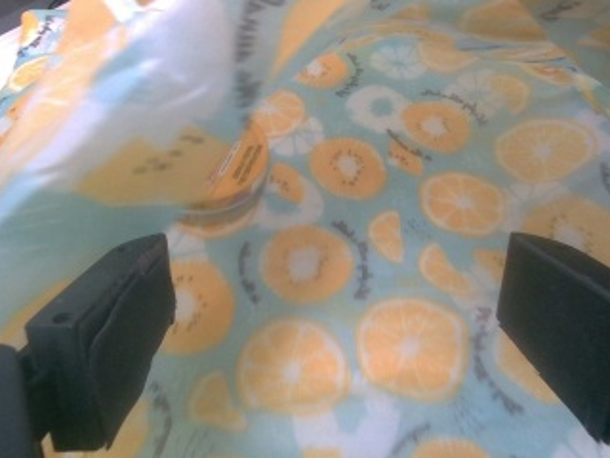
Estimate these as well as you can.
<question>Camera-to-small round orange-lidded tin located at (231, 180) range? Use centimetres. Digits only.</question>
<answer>20.9</answer>
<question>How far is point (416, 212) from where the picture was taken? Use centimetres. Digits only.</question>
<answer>23.0</answer>
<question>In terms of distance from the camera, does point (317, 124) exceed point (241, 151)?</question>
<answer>yes</answer>
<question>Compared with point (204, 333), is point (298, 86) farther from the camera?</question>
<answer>yes</answer>
